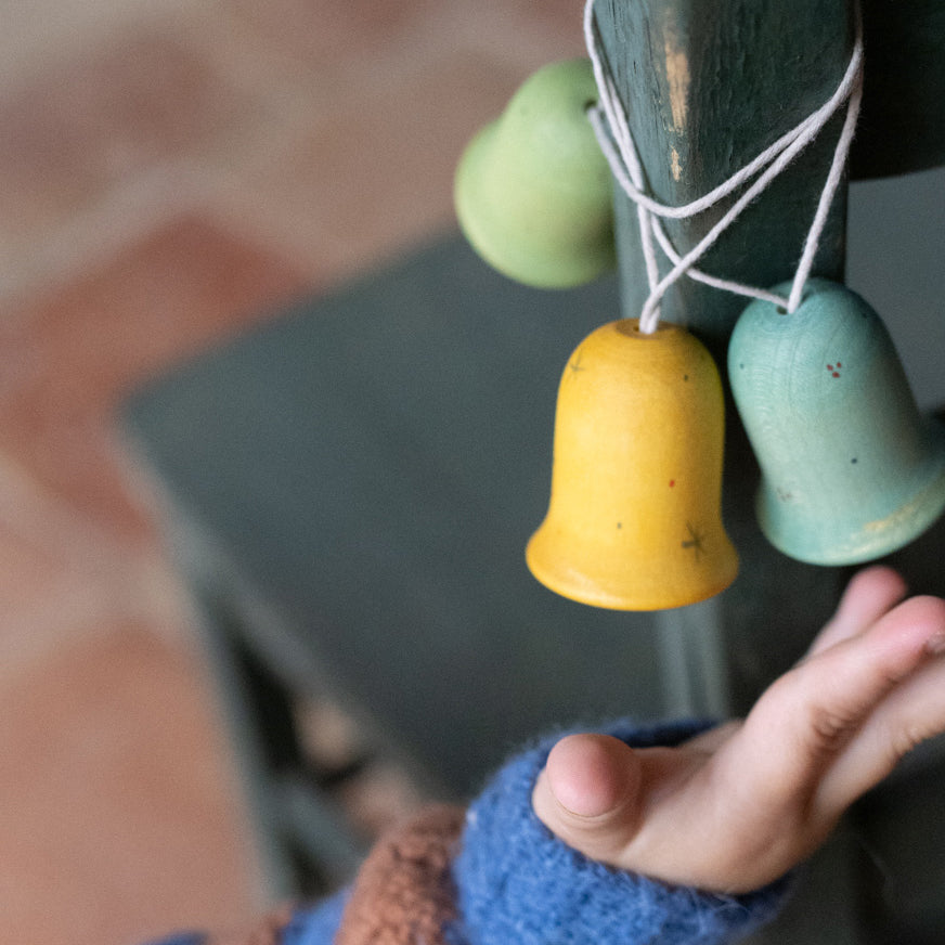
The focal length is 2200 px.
<question>length the yellow wooden bell located at (636,475) please
Measure in cm. Format: JSON</question>
<answer>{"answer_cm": 5.7}</answer>
<question>length the teal wooden bell located at (836,428) please
Measure in cm. Format: JSON</question>
<answer>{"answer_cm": 5.6}</answer>
